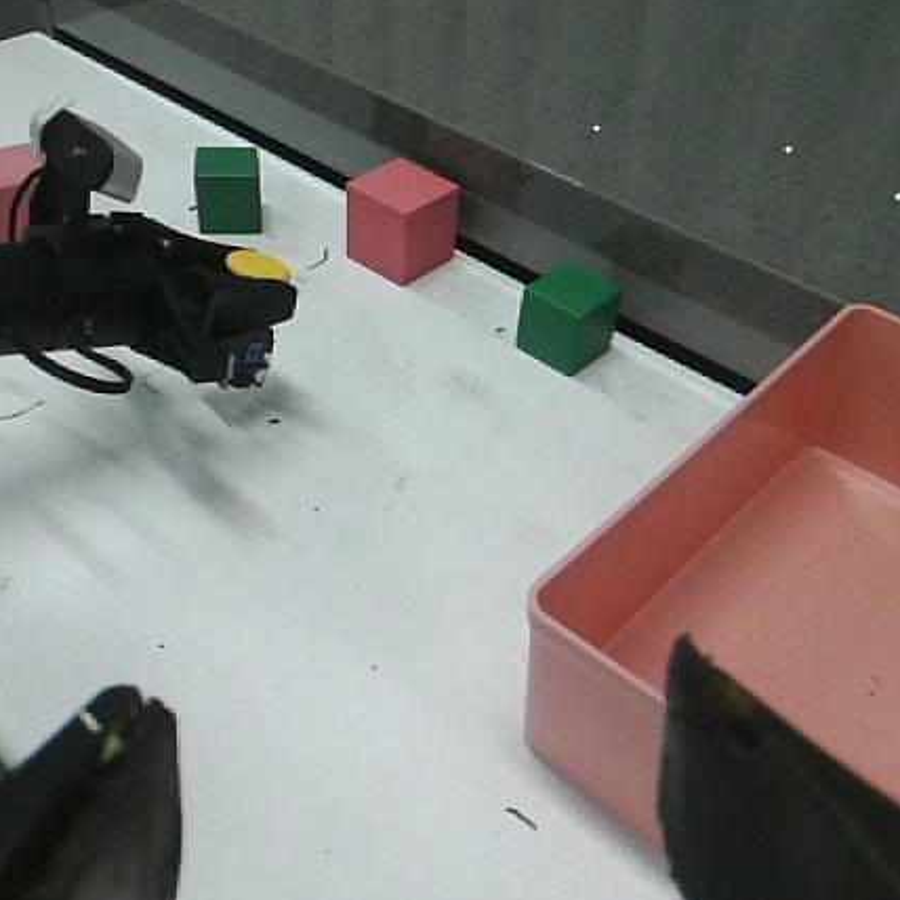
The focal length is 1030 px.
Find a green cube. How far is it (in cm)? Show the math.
Position in the image: (570, 305)
Opposite edges: (545, 362), (587, 272)
Apparent size = √((587 - 545)² + (362 - 272)²) = 99 px
Real size ≈ 6.5 cm
Distance from the camera = focal length × real size / apparent size = 1030 × 6.5 / 99 = 67.6 cm
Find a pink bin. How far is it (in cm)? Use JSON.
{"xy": [858, 545], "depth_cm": 58.6}
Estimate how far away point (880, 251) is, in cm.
64.8
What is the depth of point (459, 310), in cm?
74.6
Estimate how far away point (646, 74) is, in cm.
82.8
